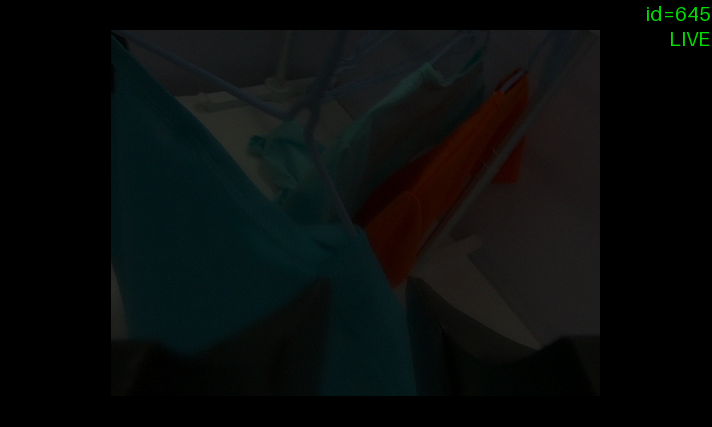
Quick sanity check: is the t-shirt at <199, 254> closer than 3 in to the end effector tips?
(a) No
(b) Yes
a

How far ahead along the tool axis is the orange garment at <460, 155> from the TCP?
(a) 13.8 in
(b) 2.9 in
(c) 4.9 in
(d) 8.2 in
d

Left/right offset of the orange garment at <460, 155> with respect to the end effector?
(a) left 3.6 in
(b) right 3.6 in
b

